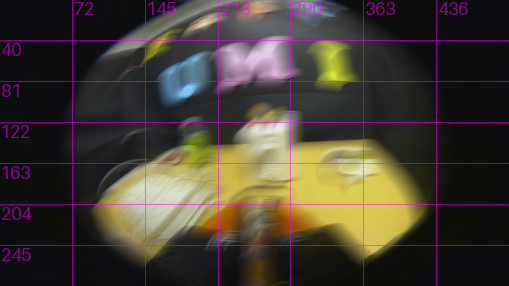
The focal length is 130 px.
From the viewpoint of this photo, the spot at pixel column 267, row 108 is 22.6 inches away.
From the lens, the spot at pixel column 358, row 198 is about 8.2 inches away.
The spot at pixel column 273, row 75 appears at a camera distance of 19.7 inches.
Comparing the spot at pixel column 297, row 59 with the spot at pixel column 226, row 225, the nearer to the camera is the spot at pixel column 226, row 225.
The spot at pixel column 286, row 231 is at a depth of 3.0 inches.
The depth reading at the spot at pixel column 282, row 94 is 21.1 inches.
